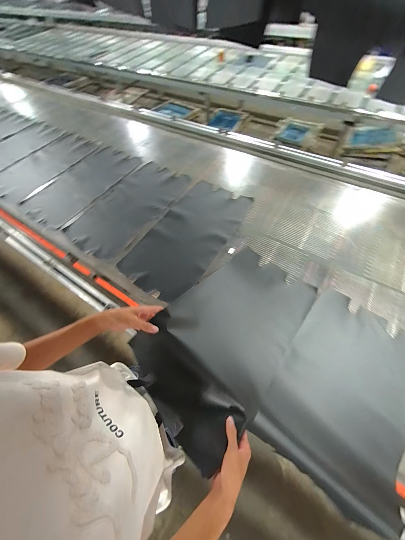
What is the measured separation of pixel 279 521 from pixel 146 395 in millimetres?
1171

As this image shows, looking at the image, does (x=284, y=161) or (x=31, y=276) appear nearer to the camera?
(x=284, y=161)

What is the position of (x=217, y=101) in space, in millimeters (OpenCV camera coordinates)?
(172, -1929, 2244)

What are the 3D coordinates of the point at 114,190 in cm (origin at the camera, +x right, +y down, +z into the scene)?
(-47.8, -43.3, 107.0)

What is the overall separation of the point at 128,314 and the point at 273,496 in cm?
133.9

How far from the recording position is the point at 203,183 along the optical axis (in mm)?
1093

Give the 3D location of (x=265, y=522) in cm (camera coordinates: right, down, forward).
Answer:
(31.8, 128.5, 99.7)

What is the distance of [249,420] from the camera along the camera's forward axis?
18.88 inches

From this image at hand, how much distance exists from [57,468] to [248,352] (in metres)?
0.502

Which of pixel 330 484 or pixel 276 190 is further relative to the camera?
pixel 276 190

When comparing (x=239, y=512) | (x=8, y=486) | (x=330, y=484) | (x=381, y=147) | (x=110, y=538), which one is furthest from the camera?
(x=381, y=147)

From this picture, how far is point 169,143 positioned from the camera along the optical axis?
4.163ft

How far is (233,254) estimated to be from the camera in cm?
86.1

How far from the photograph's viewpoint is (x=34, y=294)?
6.032ft

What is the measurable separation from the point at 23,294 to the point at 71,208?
129.8 cm

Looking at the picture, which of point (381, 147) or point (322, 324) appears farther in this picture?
point (381, 147)

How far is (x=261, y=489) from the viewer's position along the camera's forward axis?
1.047 m

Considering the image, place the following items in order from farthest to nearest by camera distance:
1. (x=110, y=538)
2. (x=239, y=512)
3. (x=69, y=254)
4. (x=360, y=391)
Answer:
(x=239, y=512) > (x=69, y=254) > (x=360, y=391) > (x=110, y=538)

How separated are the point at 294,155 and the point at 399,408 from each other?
1.255 m

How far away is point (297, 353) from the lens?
64.9cm

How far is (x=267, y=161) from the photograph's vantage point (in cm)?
120.9

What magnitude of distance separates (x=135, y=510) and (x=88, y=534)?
0.104 meters

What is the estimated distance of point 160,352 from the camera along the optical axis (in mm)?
534
